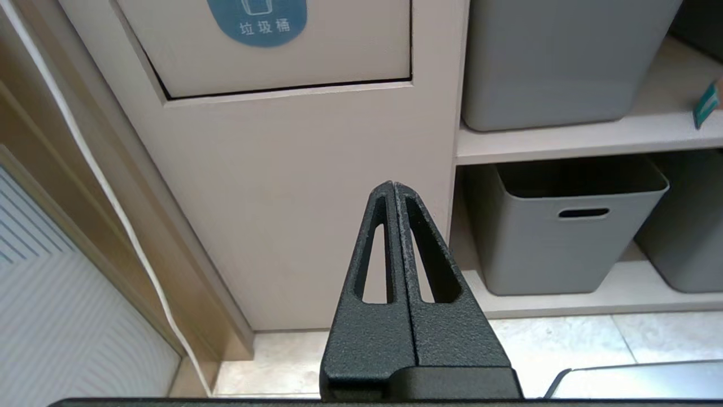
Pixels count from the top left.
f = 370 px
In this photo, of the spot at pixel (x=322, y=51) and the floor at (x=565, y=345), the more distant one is the floor at (x=565, y=345).
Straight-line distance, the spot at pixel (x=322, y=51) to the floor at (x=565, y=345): 73 cm.
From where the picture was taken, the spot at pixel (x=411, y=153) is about 49 cm away.
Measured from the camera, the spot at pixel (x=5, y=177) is 39 cm away.
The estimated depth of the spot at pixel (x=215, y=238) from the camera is 60 cm.
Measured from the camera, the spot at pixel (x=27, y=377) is 40 cm away.
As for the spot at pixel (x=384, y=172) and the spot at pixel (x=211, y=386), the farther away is the spot at pixel (x=211, y=386).
